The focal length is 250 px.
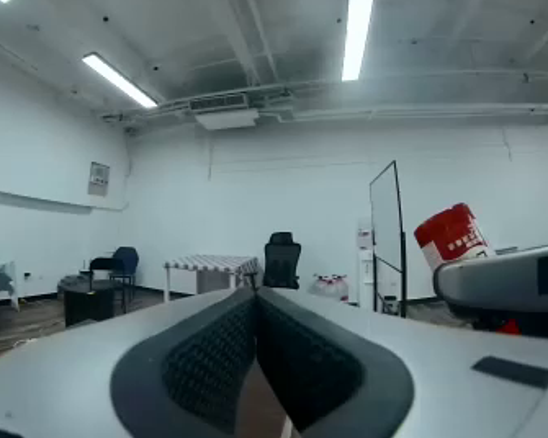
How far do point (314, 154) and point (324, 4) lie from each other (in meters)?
2.310

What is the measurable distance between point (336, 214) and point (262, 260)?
4.555 feet

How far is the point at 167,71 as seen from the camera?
10.507 feet

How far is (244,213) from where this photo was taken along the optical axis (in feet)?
13.704

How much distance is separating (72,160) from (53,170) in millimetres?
414

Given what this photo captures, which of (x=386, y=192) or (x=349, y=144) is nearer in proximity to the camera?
(x=386, y=192)

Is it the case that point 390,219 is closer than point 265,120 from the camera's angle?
Yes

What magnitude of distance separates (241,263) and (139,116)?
10.117 ft

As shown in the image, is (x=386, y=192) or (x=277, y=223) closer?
(x=386, y=192)

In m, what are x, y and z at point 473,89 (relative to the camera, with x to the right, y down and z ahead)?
(3.993, -2.299, 3.729)

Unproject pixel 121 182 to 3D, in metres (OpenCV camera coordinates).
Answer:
(-3.052, -0.641, 4.410)

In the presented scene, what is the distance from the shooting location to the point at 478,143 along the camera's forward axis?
142.39 inches

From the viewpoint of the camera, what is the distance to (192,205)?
431.7cm

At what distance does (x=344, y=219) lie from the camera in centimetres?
393.3

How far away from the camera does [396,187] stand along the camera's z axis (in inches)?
81.42

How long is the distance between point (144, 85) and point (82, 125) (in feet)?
4.489

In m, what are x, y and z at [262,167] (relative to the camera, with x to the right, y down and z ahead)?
(-0.190, -0.876, 4.166)

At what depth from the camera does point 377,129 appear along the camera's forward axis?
3890 millimetres

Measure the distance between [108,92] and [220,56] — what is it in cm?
207.8

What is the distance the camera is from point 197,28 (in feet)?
7.826

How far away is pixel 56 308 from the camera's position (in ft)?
9.038
